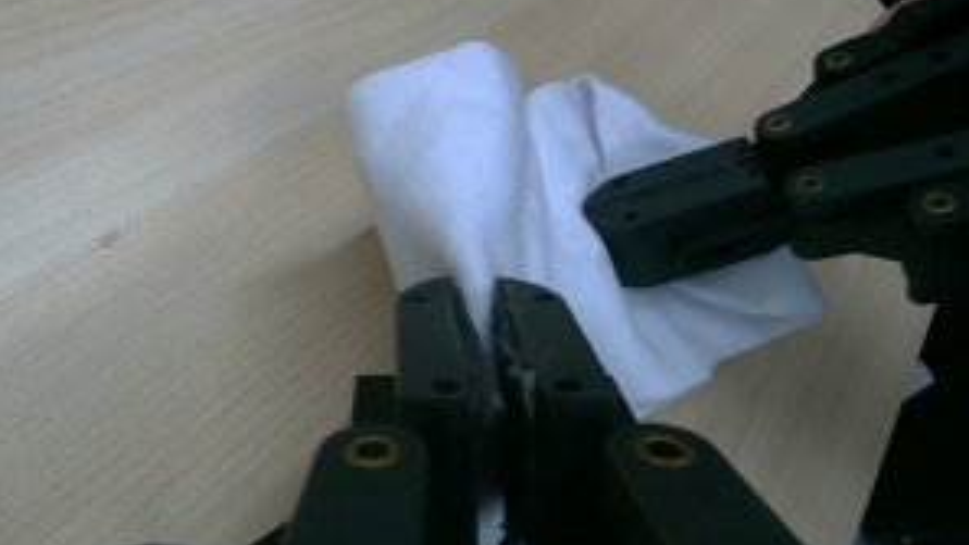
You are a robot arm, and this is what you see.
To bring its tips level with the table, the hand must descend 44 millimeters.
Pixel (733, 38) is 0 millimeters above the table.
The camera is 133 millimeters above the table.
